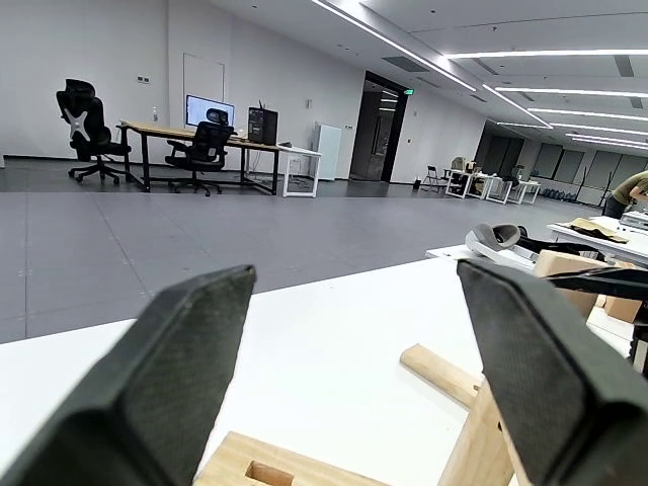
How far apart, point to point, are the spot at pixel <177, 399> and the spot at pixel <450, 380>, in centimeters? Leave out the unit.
37.6
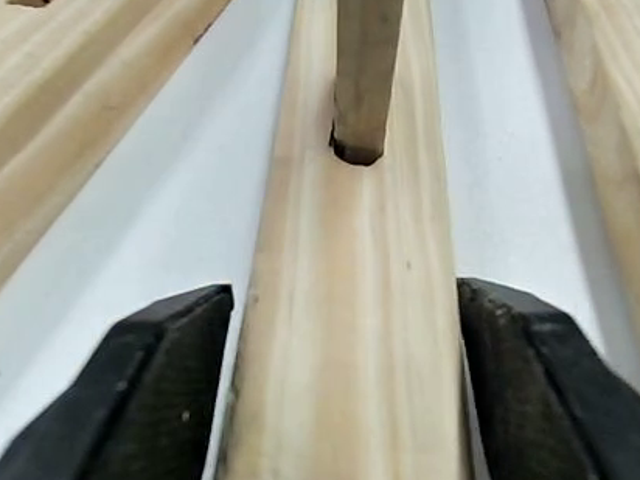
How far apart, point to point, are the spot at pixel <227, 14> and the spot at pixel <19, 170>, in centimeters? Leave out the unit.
9.5
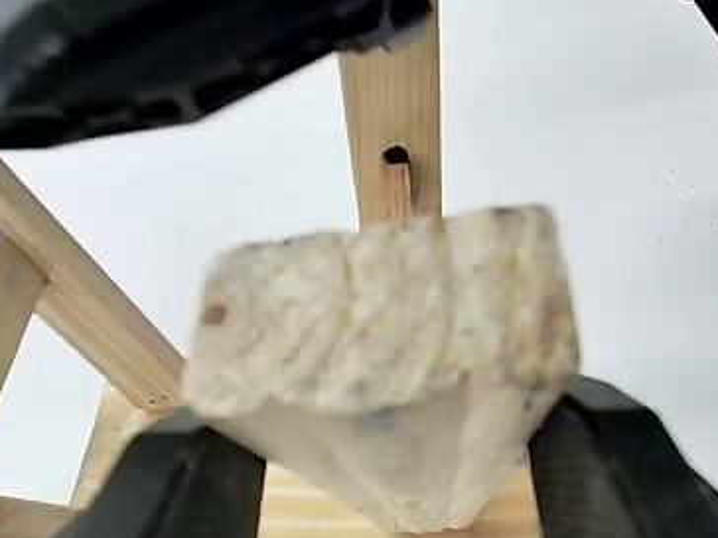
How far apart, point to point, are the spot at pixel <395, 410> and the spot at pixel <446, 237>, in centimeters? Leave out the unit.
2.2
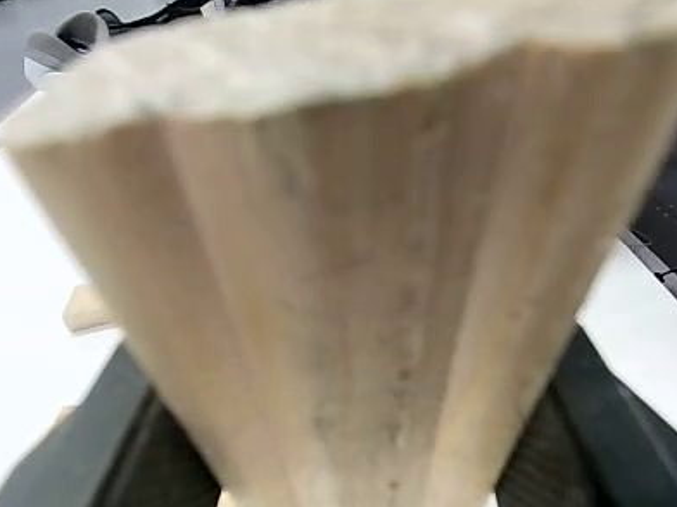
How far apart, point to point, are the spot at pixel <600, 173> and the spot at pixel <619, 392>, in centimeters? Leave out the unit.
2.9
